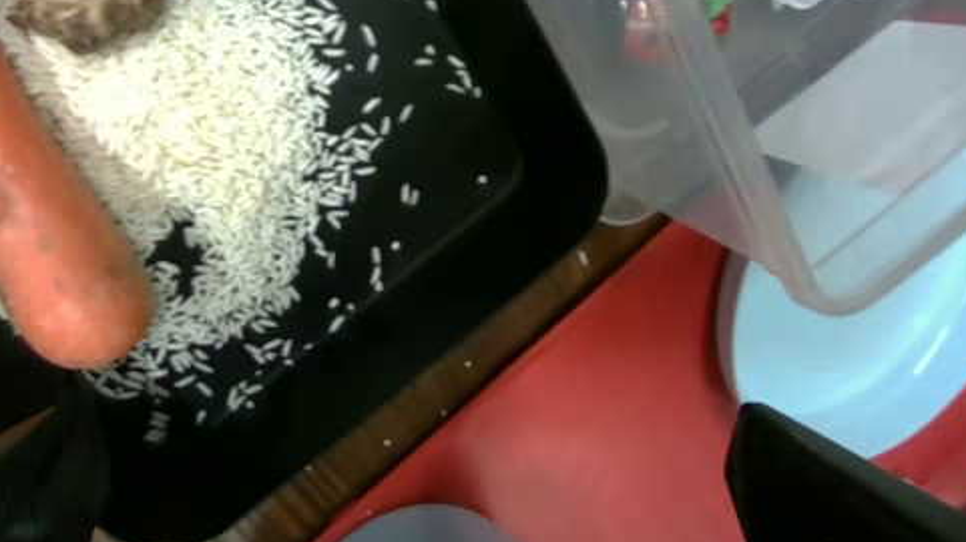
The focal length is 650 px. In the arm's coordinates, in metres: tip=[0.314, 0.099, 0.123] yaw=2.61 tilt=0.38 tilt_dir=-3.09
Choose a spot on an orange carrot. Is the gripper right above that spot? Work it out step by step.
Orange carrot: at (65, 267)
Where the gripper would land: (288, 215)
Error right in the picture ≈ -0.061 m
Error up in the picture ≈ 0.000 m
Picture right, in the arm's axes = (cos(yaw), sin(yaw)) = (cos(2.61), sin(2.61)) = (-0.862, 0.507)
Picture up, in the arm's axes = (-sin(yaw), cos(yaw)) = (-0.507, -0.862)
Move = error right · picture right + error up · picture up = -0.061 · (-0.862, 0.507) + 0.000 · (-0.507, -0.862) = (0.053, -0.031) m
Goal = tip + move = (0.314, 0.099) + (0.053, -0.031) = (0.367, 0.068) m
Distance to move = √(0.053² + (-0.031)²) = 0.061 m
Lined up (within 0.02 m)? 0.061 ≥ 0.02, so no
